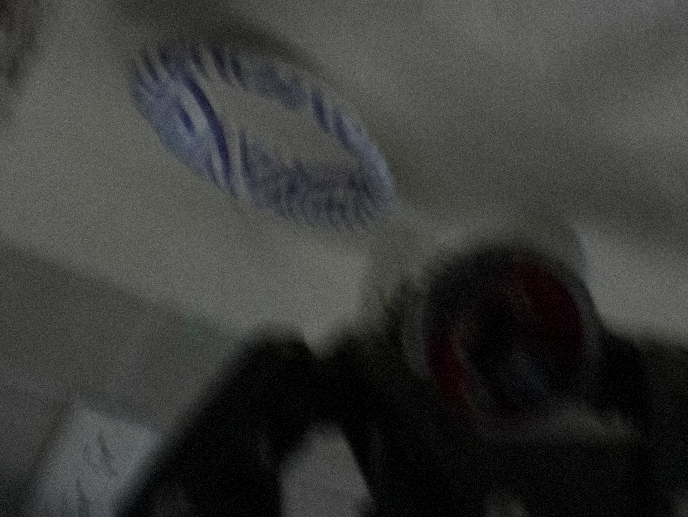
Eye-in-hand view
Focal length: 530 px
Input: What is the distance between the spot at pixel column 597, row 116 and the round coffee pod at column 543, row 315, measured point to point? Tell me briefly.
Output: My estimate is 119 millimetres.
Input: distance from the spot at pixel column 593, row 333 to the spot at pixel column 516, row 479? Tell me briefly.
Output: ~65 millimetres
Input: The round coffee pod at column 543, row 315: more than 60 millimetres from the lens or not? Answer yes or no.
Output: yes
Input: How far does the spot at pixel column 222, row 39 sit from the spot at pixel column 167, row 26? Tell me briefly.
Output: Just about 33 millimetres.
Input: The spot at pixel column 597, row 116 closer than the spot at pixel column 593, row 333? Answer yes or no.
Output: no
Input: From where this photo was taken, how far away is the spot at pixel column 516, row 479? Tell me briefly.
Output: It's about 72 millimetres away.
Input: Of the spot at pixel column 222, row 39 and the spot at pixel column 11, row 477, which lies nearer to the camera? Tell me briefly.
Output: The spot at pixel column 222, row 39 is closer.
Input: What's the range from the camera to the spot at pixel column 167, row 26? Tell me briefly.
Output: The depth is 284 millimetres.
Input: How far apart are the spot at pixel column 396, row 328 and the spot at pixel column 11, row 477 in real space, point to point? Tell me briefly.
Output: Just about 443 millimetres.
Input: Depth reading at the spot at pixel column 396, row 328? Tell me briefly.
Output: About 134 millimetres from the camera.
